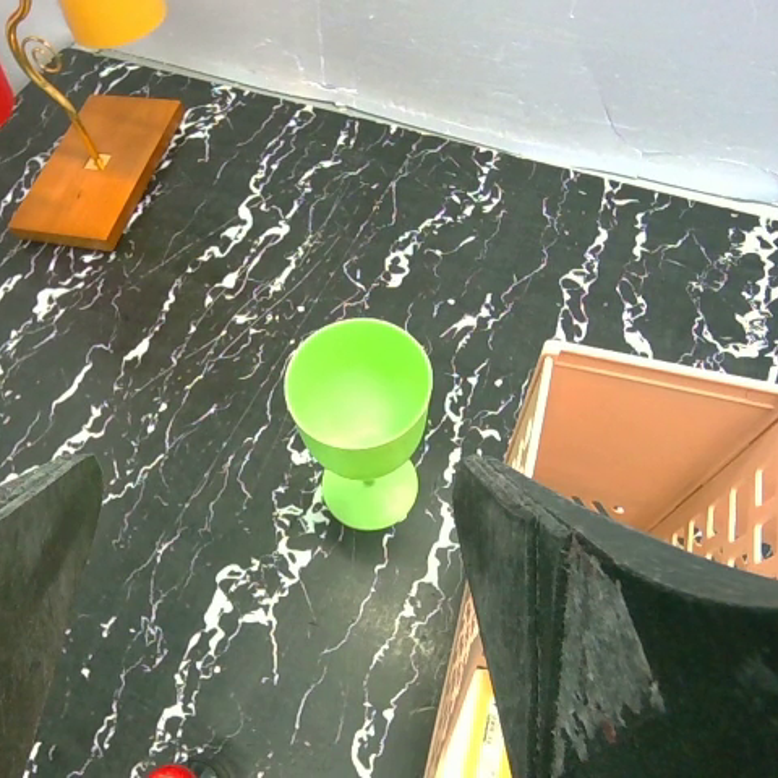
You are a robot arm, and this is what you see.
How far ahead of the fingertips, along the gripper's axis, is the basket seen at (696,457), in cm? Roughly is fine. 6 cm.
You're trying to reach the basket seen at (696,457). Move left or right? Right.
